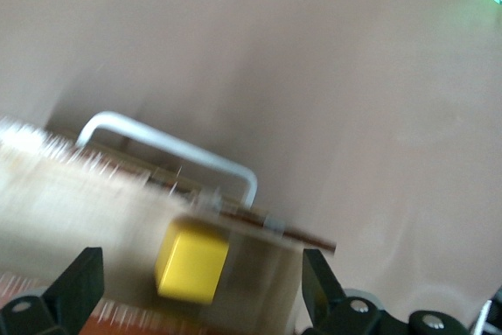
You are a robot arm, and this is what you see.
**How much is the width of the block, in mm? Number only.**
58

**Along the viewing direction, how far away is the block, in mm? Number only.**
292

